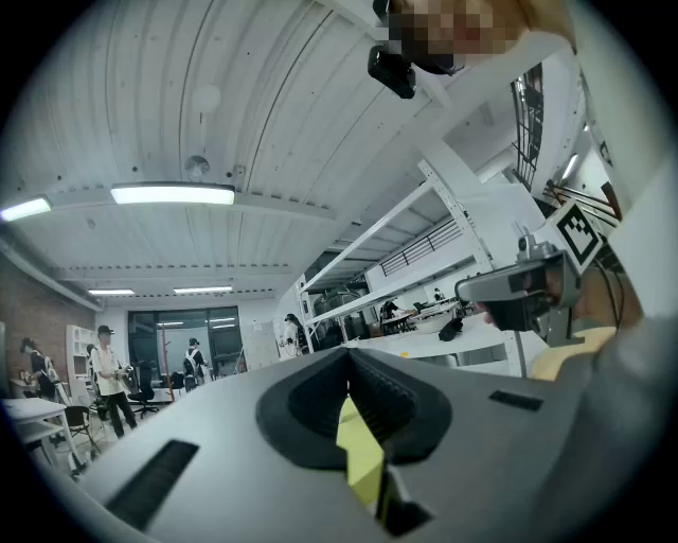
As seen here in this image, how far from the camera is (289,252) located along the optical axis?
324.5 centimetres

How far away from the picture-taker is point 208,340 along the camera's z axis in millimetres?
3644

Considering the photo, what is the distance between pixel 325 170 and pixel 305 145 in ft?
1.288

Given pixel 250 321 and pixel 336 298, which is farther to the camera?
pixel 250 321

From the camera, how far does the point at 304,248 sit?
3.256 m

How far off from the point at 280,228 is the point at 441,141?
2378 millimetres

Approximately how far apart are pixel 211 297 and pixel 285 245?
3.330 meters

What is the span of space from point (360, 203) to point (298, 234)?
1302 millimetres

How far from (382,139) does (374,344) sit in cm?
218.3

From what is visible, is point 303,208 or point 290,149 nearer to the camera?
point 290,149

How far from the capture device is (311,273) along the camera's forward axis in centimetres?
663.2

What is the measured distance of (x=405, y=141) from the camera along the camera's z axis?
136.9cm

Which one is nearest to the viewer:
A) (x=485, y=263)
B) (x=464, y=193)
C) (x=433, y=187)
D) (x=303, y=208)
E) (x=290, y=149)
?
(x=485, y=263)

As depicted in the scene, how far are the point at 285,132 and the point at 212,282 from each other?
3.707 metres

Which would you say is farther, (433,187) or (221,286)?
(221,286)

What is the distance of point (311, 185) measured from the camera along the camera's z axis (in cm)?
183.7

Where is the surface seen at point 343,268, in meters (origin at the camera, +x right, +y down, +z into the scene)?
(0.023, -0.023, 1.782)

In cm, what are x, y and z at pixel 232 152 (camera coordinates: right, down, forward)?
(-102.4, -111.5, 112.3)

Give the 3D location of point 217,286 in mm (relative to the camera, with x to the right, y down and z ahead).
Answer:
(-2603, 337, 2865)

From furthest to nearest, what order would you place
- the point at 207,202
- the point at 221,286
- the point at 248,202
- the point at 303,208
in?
the point at 221,286 > the point at 303,208 > the point at 248,202 > the point at 207,202

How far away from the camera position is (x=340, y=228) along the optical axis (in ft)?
8.080

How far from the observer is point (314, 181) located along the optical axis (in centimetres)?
179.7

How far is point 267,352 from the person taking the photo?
157.71 inches
